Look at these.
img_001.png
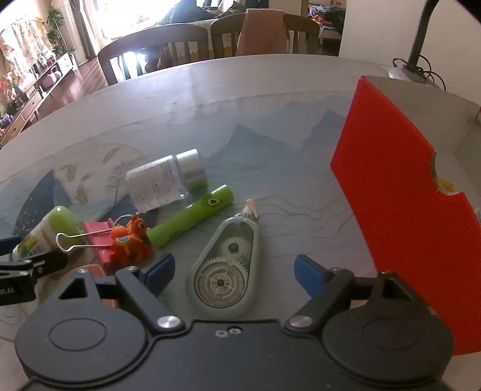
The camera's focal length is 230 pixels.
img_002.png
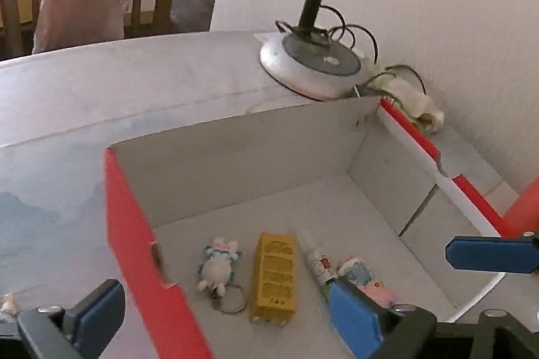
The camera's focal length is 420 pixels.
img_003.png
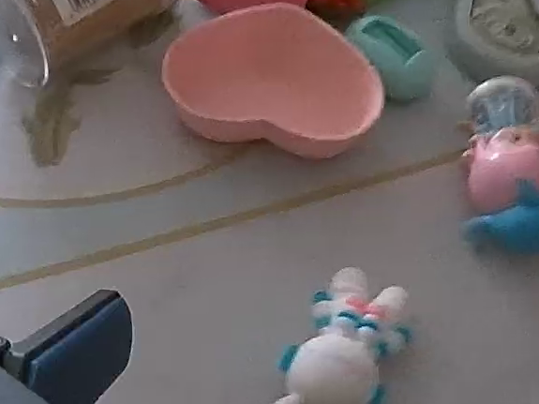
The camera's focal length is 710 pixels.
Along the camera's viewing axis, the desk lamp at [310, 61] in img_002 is 575 millimeters out.
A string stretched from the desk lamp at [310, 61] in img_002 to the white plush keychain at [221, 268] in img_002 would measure 368 millimeters.
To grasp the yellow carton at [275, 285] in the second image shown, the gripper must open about 34 millimeters.
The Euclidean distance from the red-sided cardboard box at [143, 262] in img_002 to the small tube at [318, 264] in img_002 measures 165 millimeters.
